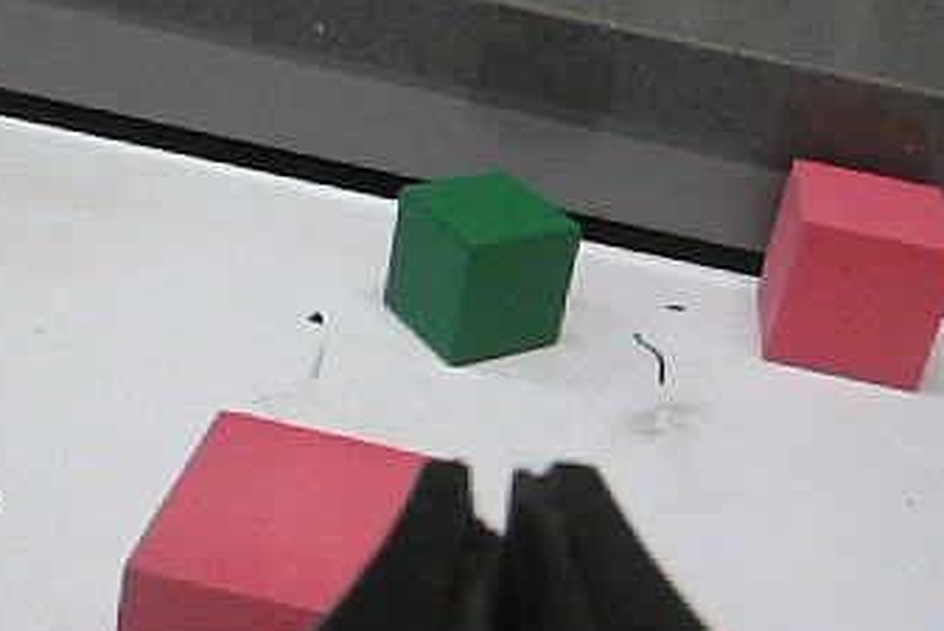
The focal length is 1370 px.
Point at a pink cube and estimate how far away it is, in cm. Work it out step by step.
Location: (866, 253)
Endpoints: (840, 375), (882, 177)
Size in pixels = √((882 − 840)² + (375 − 177)²) = 202 px
True size ≈ 8.0 cm
Depth = focal length × true size / size in pixels = 1370 × 8.0 / 202 = 54.3 cm
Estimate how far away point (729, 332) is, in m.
0.54
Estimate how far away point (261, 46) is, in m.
0.57
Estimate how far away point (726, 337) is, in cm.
53.3
